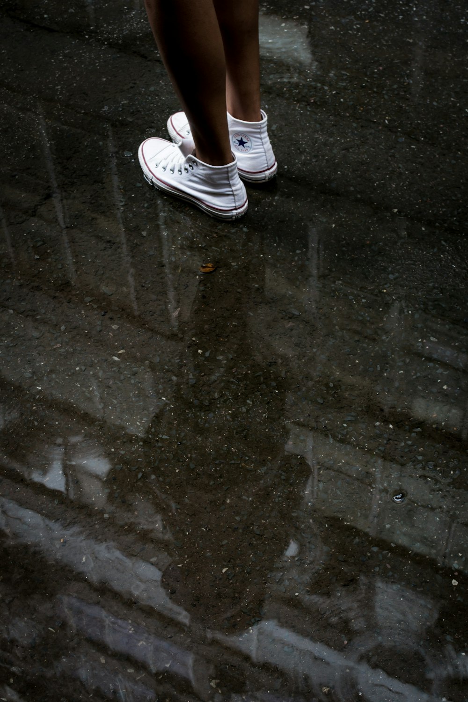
Using depth, how far is the white rubber sole at 190,198 from pixel 133,263 in cm? A rough figure will do. Don't use digits. twenty centimetres
Using depth, how far is the white converse sneaker at 193,179 from pixel 305,326 in cm? A rough figure will do. Don't use digits. forty-one centimetres
Using depth, how far is pixel 84,569 from pixel 347,130 in cm? A rough figure will do. Don't use digits. one hundred twenty-three centimetres
Estimate the camera's range to the white converse sneaker at 193,179. Answer in cm. A rough figure will do. Don't use digits. two hundred ten centimetres
I'd like the distance from the camera to the white rubber sole at 190,198. Answer in cm. A rough figure will do. Don't use digits. two hundred thirteen centimetres
Am I right that pixel 133,263 is closer to the camera than pixel 347,130, or not? yes
